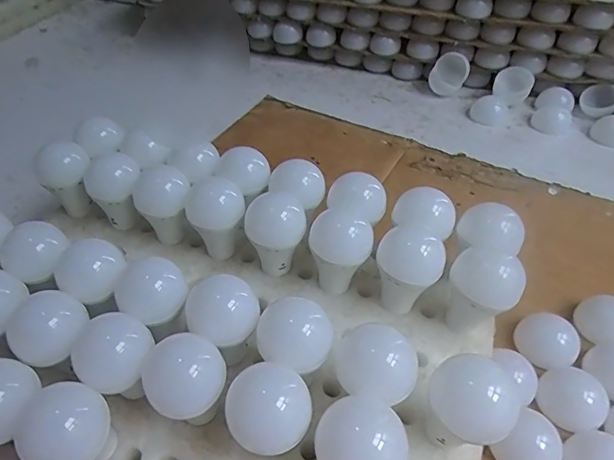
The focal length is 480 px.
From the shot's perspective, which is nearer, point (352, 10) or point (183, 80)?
point (352, 10)

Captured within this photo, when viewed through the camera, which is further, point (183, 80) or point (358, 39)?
point (183, 80)

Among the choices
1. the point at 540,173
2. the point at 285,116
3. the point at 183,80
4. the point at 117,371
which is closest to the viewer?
the point at 117,371

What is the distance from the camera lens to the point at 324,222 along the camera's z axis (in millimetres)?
497

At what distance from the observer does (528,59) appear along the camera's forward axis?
984 mm

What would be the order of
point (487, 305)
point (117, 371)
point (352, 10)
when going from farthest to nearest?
point (352, 10) → point (487, 305) → point (117, 371)

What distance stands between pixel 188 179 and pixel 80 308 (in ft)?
0.632

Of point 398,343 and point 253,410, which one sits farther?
point 398,343

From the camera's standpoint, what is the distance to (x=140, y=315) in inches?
16.73

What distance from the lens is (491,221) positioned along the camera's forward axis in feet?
1.688

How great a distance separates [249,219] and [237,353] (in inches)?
5.62

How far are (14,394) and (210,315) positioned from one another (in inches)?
6.52

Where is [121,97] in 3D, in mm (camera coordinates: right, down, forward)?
(-489, -348, 1227)

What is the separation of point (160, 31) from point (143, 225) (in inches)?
33.18

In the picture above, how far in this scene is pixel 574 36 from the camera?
3.078ft

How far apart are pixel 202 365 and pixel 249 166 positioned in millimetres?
266

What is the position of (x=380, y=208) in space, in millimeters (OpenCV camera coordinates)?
(82, -24, 543)

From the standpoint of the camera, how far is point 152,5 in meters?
1.213

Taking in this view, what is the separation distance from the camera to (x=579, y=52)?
949mm

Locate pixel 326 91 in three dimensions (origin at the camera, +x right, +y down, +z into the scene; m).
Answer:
(0.040, -0.301, 1.040)

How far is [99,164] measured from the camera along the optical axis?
0.553 metres

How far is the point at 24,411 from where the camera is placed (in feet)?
1.159

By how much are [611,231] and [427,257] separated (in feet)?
1.348
